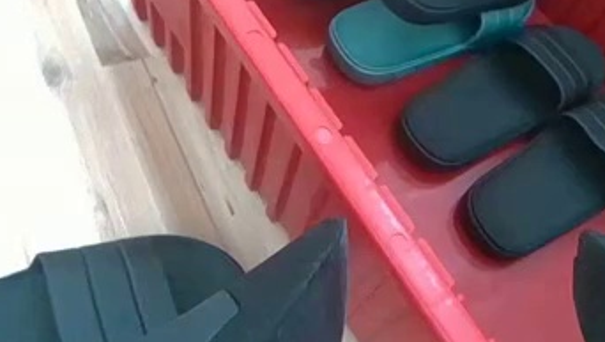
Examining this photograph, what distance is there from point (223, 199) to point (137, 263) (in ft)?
0.33

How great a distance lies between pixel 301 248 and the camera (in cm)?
9.1

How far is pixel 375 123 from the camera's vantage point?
1.740ft

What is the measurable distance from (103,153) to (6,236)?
8.6 cm

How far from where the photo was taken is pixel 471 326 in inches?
9.98

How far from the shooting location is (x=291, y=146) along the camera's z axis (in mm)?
351

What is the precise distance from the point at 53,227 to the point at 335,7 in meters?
0.32

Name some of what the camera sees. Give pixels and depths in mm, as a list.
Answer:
- green slide (395, 39): 541 mm

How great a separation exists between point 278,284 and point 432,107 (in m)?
0.46

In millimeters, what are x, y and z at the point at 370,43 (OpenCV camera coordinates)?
(65, -120, 534)

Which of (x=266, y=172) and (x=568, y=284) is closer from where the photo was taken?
(x=266, y=172)

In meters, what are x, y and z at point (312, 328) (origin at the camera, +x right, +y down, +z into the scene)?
(0.002, 0.021, 0.080)

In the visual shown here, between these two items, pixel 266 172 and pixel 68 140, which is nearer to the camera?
pixel 266 172

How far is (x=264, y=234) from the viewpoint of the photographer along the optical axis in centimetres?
47.1

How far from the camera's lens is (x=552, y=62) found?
50.7 centimetres

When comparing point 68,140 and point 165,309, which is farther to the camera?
point 68,140

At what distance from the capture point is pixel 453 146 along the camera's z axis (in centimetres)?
49.9

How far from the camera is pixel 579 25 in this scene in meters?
0.58
